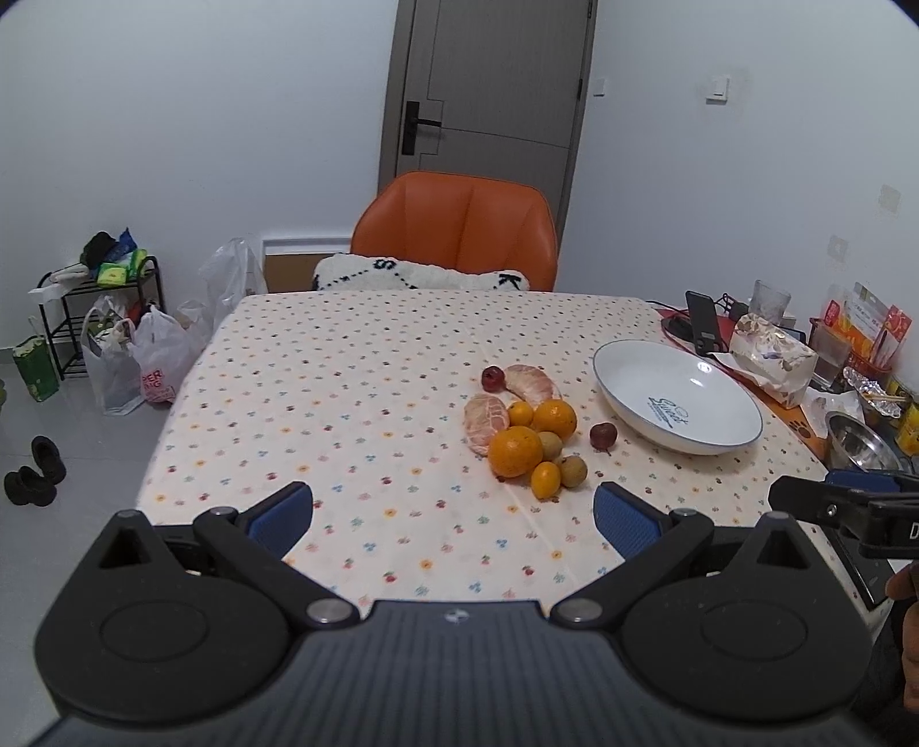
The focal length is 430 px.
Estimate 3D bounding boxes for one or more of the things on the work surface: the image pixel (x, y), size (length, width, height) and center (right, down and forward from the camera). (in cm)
- orange fruit: [545, 478], [2.0, 1.7, 2.1], [6.5, 8.4, 31.3] cm

